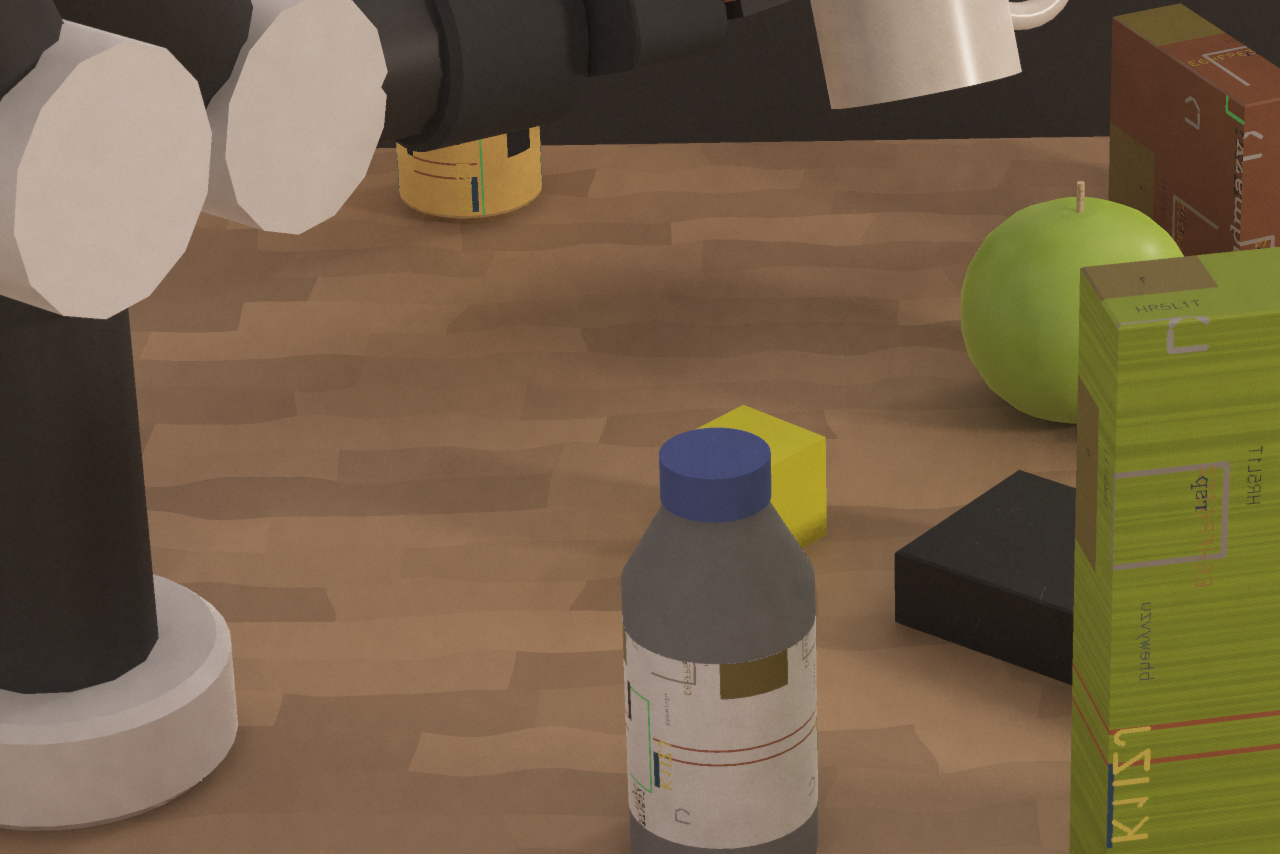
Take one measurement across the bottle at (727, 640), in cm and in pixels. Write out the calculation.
Real span ≈ 5.2 cm
Edges: (623, 643), (815, 639)
Span in pixels = √((815 − 623)² + (643 − 639)²) = 192 px
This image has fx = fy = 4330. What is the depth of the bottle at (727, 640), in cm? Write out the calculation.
Depth = focal length × real span ÷ span in pixels = 4330 × 5.2 ÷ 192 = 117.3 cm
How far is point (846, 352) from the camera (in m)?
1.49
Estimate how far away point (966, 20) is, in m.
1.49
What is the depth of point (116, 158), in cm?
115.8
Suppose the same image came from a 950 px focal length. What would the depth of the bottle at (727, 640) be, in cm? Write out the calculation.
Depth = focal length × real span ÷ span in pixels = 950 × 5.2 ÷ 192 = 25.7 cm
